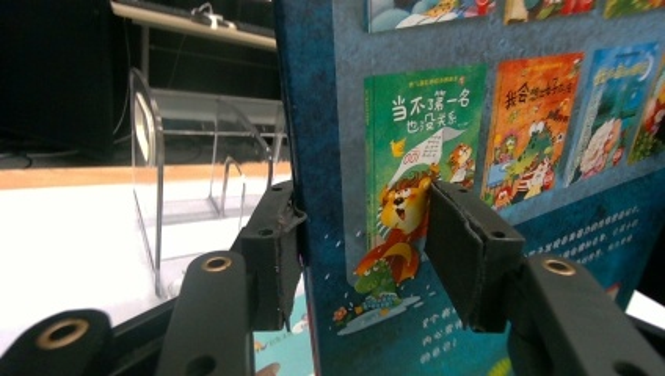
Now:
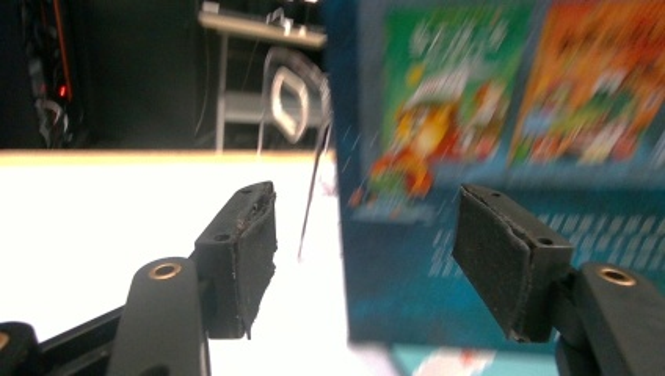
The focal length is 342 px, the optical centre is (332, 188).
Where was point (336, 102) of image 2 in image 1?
moved
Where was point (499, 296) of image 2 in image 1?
on the gripper
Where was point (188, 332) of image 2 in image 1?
on the gripper
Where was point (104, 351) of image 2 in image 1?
on the gripper
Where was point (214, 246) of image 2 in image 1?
on the gripper
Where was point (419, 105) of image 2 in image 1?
moved
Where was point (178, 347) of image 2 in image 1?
on the gripper
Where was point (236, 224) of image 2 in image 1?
on the gripper
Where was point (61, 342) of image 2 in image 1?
on the gripper
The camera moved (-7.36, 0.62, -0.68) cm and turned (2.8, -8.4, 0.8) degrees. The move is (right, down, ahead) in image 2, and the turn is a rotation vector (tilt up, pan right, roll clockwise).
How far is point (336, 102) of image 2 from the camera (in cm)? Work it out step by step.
Same point in image 1: it moved, so can't triangulate
Depth by eye ≈ 15.7 cm
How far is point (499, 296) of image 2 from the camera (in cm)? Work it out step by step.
Same point in image 1: it moves with the camera, so can't triangulate
Depth by eye ≈ 8.2 cm
